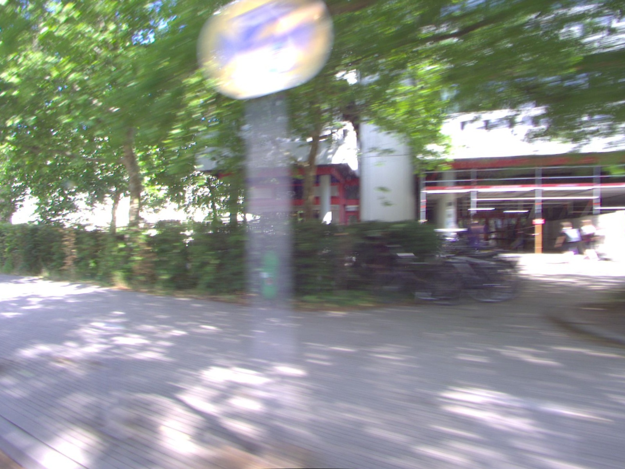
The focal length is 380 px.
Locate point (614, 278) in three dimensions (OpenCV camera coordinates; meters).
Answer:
(9.02, 1.25, 11.58)

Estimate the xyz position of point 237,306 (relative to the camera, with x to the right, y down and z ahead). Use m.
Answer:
(-1.52, 1.41, 7.74)

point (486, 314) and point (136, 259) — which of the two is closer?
point (486, 314)

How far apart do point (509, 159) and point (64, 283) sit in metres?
20.5

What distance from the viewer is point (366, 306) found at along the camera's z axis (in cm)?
754

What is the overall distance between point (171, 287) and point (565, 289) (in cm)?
1013

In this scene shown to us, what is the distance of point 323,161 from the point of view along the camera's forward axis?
71.2 feet

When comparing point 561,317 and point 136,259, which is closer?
point 561,317

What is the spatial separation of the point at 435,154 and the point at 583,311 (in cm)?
793

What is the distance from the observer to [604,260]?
53.2 ft

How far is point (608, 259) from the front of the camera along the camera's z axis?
16153mm

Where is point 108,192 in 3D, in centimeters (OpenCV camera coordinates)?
(-1196, -238, 2231)

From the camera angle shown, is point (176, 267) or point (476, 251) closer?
point (476, 251)

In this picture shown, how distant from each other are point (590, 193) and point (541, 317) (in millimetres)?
18874

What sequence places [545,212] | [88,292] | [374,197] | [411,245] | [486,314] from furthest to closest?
[545,212], [374,197], [88,292], [411,245], [486,314]

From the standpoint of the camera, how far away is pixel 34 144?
12442mm

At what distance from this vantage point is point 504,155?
1955 centimetres

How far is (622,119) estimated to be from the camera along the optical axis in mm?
4577

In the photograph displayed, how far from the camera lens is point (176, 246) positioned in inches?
396

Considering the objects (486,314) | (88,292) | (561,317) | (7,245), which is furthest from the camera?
(7,245)

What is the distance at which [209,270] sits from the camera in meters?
9.05

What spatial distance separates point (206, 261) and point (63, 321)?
3.14 meters

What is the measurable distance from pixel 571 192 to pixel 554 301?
16.4 metres
